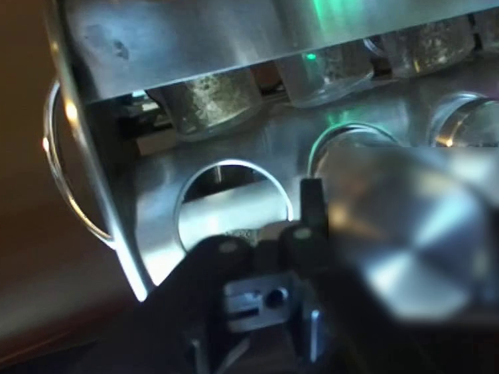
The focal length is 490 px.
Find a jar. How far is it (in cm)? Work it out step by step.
Location: (427, 47)
Endpoints: (387, 58), (473, 37)
Span in pixels = √((473 - 387)² + (58 - 37)²) = 89 px
Actual span ≈ 4.6 cm
Distance = focal length · actual span / span in pixels = 490 · 4.6 / 89 = 25.3 cm
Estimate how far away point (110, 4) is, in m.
0.189
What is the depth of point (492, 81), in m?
0.235
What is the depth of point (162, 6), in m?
0.194
